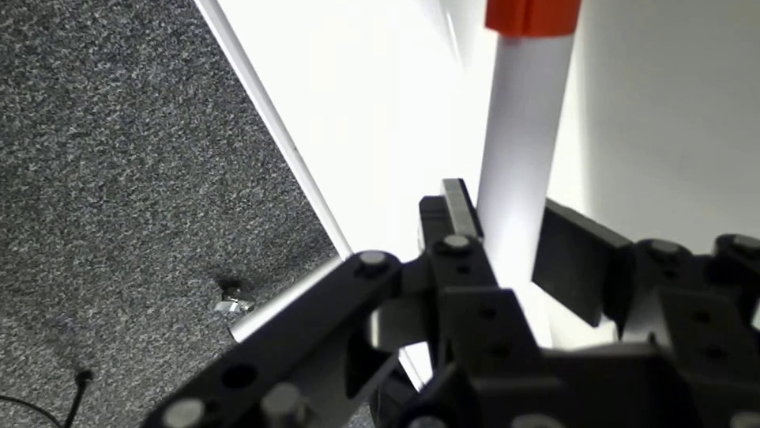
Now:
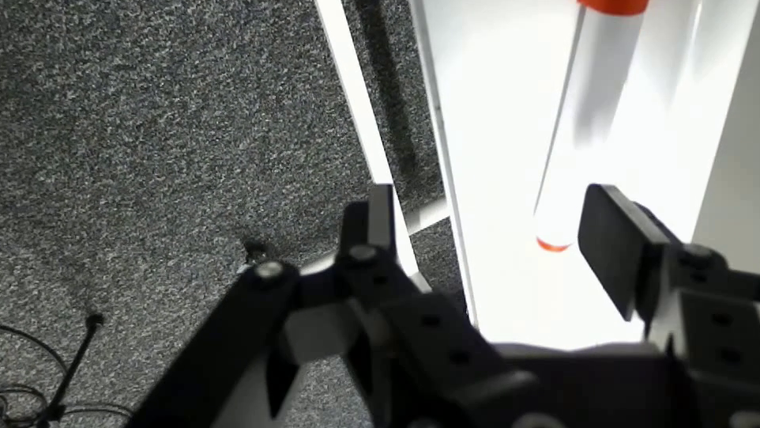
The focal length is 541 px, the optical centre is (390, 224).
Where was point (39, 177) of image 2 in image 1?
[13, 247]
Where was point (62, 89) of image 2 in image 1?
[24, 162]
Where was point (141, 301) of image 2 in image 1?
[126, 352]
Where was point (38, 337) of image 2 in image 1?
[30, 401]
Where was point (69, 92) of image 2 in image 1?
[30, 165]
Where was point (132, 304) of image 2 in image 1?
[118, 355]
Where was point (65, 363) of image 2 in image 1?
[61, 423]
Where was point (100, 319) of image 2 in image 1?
[89, 374]
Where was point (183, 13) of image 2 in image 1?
[128, 78]
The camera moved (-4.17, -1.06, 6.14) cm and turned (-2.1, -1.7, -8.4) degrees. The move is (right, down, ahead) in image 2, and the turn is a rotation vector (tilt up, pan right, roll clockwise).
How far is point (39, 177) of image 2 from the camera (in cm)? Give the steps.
Same point in image 1: (13, 247)
Lens distortion: small
With the camera's turn undone = (13, 247) rotated by (2.1, 1.7, 8.4) degrees = (38, 174)
Disparity in y = 174 − 177 = -3 px, too small to triangulate
Depth ≈ 76.6 cm
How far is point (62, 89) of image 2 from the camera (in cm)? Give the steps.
Same point in image 1: (24, 162)
Lens distortion: small
With the camera's turn undone = (24, 162) rotated by (2.1, 1.7, 8.4) degrees = (59, 92)
Disparity in x = 59 − 62 = -3 px, too small to triangulate
Depth ≈ 71.1 cm
